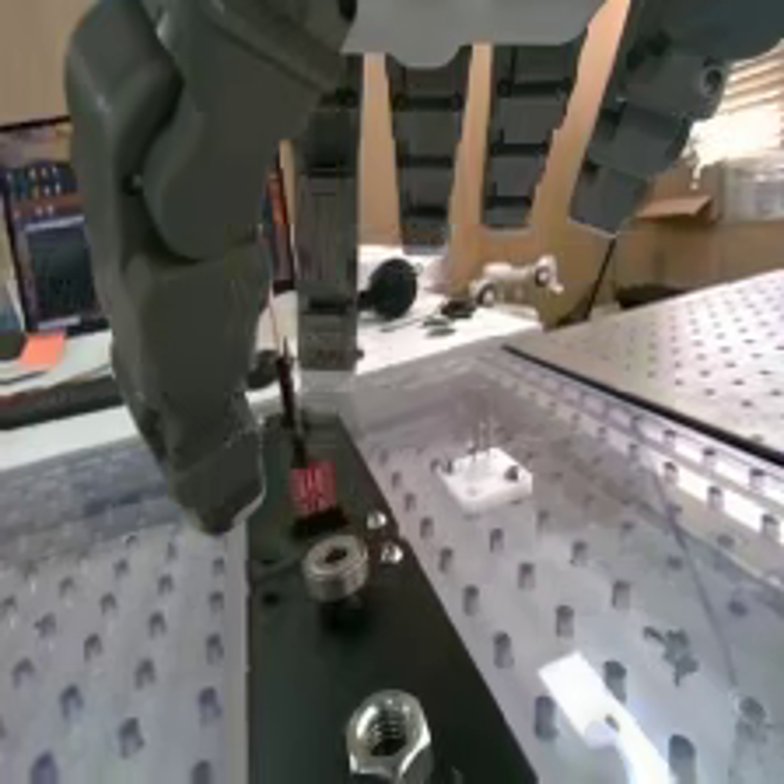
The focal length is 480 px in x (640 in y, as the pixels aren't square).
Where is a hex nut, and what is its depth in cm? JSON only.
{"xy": [390, 733], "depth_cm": 11.5}
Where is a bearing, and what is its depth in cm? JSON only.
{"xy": [337, 565], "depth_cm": 17.0}
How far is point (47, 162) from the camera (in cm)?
92.4
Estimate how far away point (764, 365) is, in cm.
33.7
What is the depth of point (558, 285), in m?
2.738
